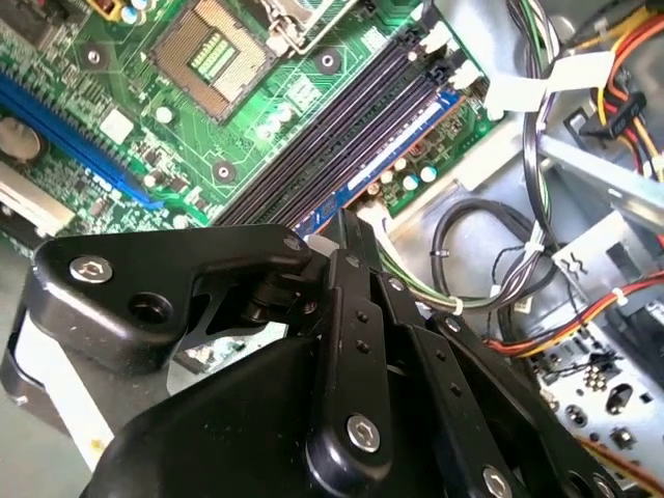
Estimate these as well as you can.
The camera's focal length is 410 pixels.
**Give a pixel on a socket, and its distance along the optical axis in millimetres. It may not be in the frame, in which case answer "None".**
209,47, 184 mm

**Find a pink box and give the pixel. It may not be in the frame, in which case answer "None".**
None

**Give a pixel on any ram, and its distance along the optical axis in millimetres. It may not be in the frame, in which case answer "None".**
384,167, 178 mm

